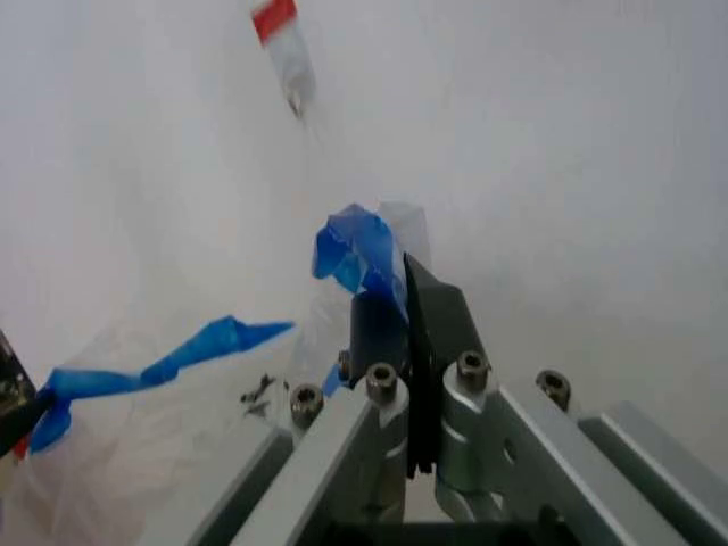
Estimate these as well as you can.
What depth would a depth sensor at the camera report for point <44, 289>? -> about 66.8 cm
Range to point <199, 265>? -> about 52.6 cm
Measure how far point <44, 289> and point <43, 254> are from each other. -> about 6.2 cm
